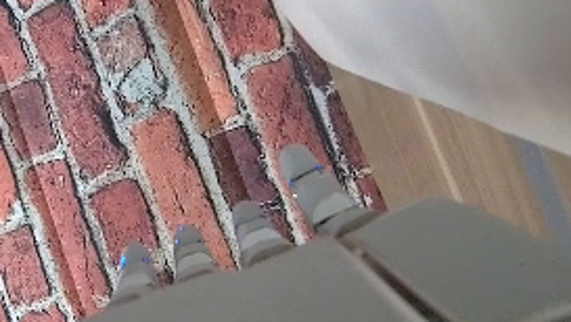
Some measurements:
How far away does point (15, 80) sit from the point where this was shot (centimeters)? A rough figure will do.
48 centimeters
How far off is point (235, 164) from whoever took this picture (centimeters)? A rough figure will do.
53 centimeters
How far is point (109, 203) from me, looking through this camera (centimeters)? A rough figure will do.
50 centimeters
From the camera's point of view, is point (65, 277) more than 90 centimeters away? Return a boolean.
false
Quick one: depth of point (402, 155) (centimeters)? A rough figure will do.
45 centimeters
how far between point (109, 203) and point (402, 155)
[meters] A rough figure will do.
0.29 meters
